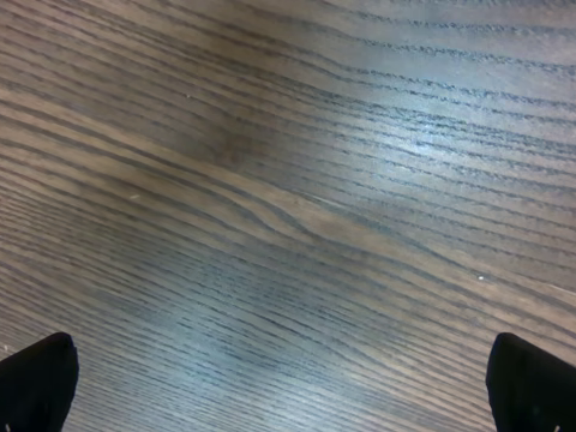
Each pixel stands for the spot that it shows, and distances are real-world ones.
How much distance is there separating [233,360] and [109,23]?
151 mm

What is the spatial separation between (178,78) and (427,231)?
0.117 metres

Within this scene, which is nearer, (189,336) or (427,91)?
(427,91)

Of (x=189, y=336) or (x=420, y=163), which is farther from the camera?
(x=189, y=336)

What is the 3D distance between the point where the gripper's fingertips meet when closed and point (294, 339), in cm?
8.3

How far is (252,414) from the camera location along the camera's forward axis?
18.5cm

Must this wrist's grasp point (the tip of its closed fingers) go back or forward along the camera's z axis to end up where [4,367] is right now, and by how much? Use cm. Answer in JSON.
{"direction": "back", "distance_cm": 2.2}

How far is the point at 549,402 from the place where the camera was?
0.231 ft

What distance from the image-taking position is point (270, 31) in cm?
14.7

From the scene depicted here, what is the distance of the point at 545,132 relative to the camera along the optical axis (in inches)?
5.86

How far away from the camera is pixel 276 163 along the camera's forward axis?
6.20 inches

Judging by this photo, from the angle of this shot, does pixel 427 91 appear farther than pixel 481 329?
No

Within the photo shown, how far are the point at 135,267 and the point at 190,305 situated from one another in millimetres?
30

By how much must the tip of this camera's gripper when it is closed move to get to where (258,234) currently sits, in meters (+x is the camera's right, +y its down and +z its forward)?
(-0.009, -0.026, 0.070)

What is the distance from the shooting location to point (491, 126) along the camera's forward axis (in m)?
0.150

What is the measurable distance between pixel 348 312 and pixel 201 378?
0.077 metres

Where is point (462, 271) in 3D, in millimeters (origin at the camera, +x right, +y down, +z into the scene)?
(72, 23, 163)

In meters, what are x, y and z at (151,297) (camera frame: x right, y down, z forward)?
(-0.062, 0.037, 0.174)

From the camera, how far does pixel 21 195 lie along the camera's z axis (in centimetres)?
16.6

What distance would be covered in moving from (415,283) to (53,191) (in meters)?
0.160

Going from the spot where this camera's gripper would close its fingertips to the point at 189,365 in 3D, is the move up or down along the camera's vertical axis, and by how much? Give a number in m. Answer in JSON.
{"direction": "down", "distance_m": 0.036}

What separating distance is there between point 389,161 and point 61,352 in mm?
126

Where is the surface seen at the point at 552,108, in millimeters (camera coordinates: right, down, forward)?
(99, -40, 147)

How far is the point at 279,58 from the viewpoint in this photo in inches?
5.85

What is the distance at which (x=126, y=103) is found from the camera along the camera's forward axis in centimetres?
15.5
